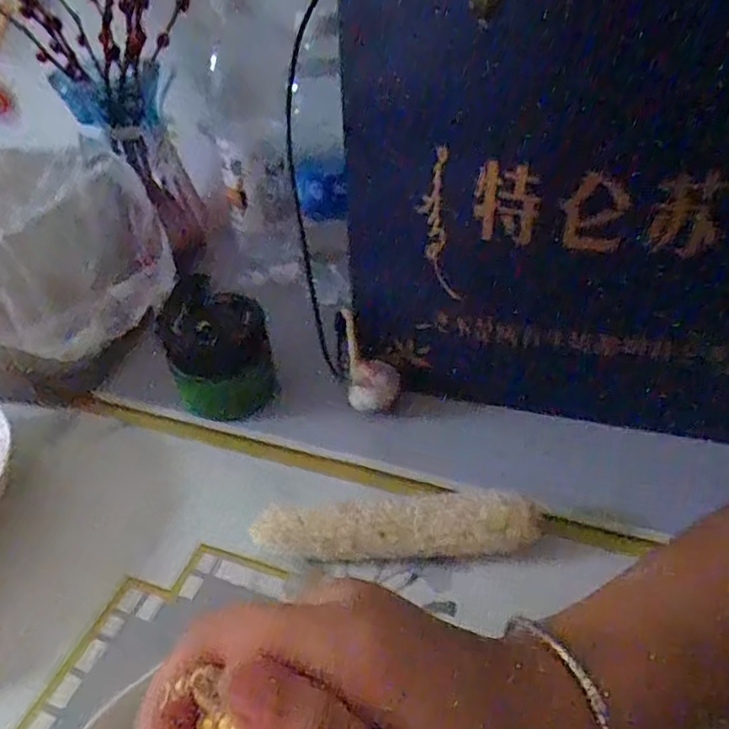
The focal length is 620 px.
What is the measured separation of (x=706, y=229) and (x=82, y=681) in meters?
0.380

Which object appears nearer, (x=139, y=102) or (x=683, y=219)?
(x=683, y=219)

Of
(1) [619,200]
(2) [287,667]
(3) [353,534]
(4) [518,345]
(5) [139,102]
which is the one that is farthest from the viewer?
(5) [139,102]

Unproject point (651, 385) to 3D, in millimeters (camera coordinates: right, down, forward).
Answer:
(179, 13, 384)

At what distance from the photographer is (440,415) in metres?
0.436

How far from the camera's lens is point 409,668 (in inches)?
7.07

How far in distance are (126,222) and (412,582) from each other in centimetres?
31.0

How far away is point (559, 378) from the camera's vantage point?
0.399 m

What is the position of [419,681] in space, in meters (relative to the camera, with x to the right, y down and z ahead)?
(0.016, 0.092, 0.178)

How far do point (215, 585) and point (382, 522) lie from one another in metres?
0.099

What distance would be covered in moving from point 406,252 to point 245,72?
24.8cm

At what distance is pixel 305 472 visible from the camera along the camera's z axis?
397 millimetres

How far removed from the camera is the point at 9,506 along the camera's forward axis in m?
0.386

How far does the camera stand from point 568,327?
1.202 feet

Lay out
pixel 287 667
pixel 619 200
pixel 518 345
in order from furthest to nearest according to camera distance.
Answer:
pixel 518 345 → pixel 619 200 → pixel 287 667

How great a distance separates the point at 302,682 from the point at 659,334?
0.943ft

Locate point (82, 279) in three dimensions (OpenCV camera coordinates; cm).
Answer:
(-18.7, -5.6, 40.7)

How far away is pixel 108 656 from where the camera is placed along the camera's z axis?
12.34 inches

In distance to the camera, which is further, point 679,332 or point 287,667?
point 679,332

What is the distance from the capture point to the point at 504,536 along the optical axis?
0.329 m

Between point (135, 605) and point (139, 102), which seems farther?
point (139, 102)

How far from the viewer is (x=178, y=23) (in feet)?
1.728

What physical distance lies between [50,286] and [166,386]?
10.0 centimetres
